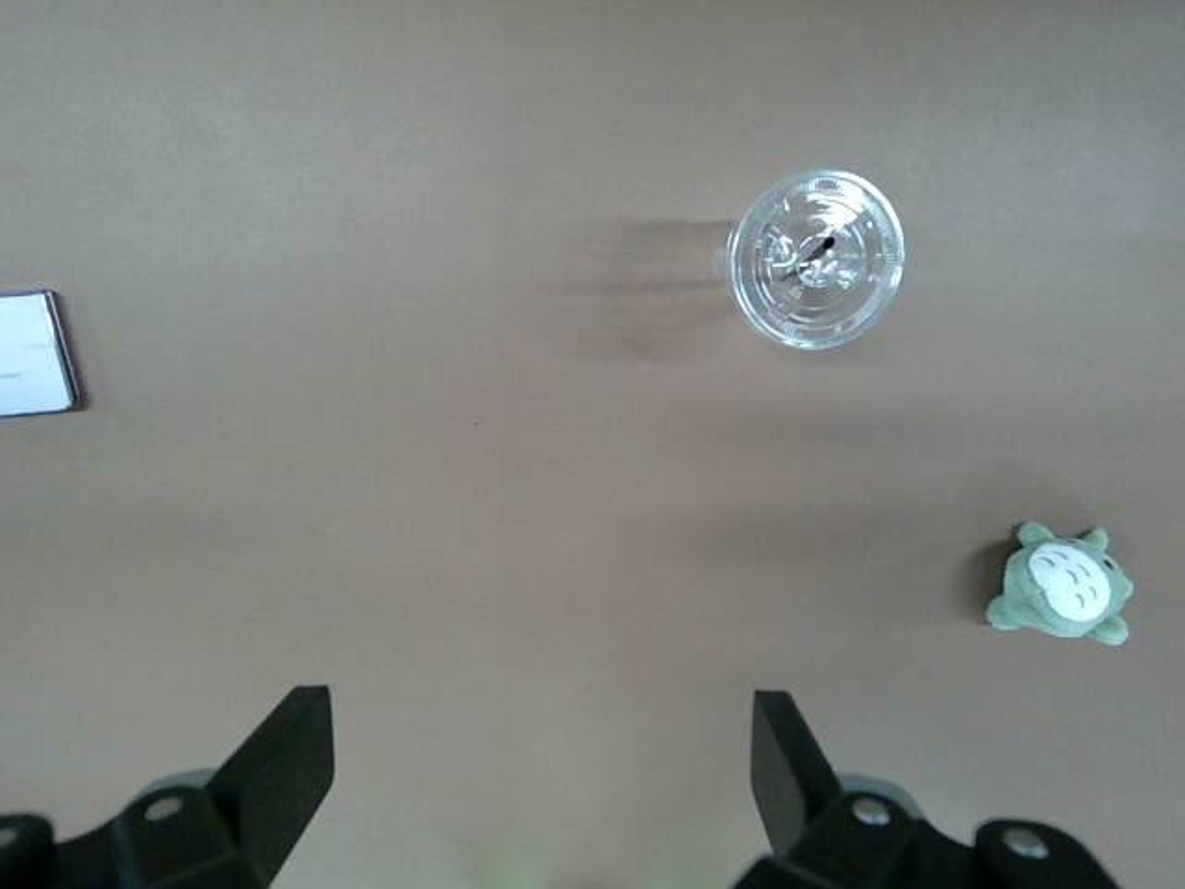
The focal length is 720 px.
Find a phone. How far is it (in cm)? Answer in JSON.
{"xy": [34, 354], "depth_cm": 51.0}
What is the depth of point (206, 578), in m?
0.576
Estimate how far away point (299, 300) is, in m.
0.525
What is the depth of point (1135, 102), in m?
0.520
